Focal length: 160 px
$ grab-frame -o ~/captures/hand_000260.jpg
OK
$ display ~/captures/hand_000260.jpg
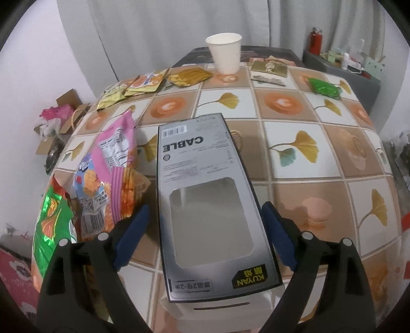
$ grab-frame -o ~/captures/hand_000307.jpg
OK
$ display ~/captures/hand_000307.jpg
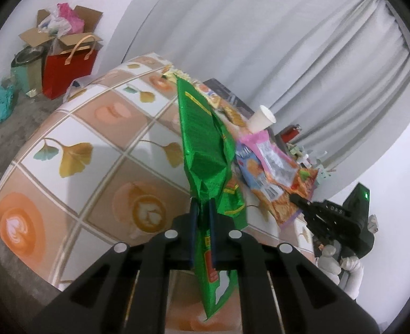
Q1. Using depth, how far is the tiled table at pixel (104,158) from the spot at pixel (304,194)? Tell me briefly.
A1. Best guess: 298 millimeters.

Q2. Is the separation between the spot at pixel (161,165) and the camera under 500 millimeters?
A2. yes

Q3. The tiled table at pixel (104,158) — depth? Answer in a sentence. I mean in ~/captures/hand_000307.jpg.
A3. The tiled table at pixel (104,158) sits about 158 millimeters away.

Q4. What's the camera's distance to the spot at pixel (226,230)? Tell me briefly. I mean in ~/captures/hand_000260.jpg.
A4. Roughly 92 millimeters from the viewpoint.

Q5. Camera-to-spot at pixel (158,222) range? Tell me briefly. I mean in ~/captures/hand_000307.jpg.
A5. Estimated at 160 millimeters.

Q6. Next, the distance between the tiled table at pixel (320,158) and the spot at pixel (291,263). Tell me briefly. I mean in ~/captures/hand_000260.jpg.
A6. roughly 144 millimeters

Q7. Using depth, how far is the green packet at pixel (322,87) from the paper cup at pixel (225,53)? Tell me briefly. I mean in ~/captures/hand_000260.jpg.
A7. Approximately 204 millimeters.

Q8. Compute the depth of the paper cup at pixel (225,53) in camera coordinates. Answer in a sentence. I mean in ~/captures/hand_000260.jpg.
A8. Its depth is about 254 millimeters.

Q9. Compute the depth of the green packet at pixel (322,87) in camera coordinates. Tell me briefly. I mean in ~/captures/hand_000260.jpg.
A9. Roughly 217 millimeters from the viewpoint.

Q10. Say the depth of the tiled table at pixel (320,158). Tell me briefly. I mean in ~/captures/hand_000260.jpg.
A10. Roughly 155 millimeters.

